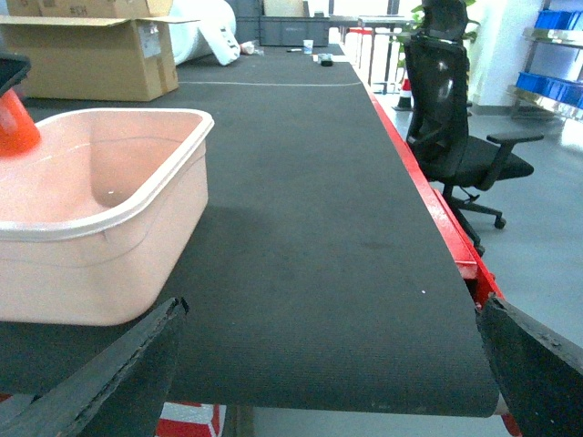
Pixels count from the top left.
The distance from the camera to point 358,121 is 1038 millimetres.
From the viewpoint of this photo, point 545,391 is 76 millimetres away.
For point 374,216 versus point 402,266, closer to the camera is point 402,266.
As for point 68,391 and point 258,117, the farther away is point 258,117.
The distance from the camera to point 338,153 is 829 millimetres.
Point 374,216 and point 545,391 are 515 millimetres apart.
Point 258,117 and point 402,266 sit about 737 millimetres from each other.
